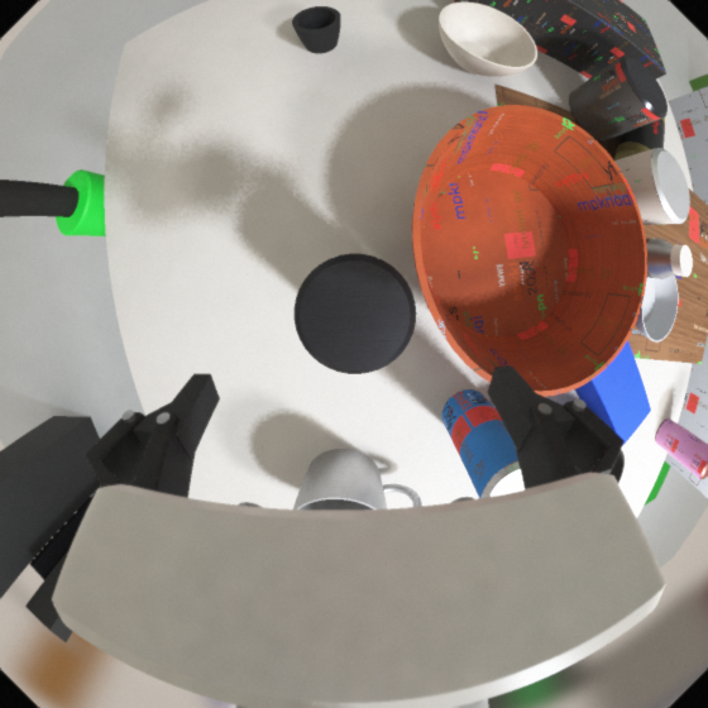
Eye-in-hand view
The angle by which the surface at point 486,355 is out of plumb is 12°.
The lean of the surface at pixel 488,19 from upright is 19°.
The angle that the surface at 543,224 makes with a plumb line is 90°.
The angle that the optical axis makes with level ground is 74°.
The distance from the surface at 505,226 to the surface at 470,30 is 24.2 cm.
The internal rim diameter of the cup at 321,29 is 3.8 cm.
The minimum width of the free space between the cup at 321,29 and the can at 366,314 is 23.8 cm.
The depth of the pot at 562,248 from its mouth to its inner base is 9.3 cm.
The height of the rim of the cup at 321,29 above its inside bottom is 4.0 cm.
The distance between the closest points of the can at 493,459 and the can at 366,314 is 10.5 cm.
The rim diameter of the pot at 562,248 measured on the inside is 20.6 cm.
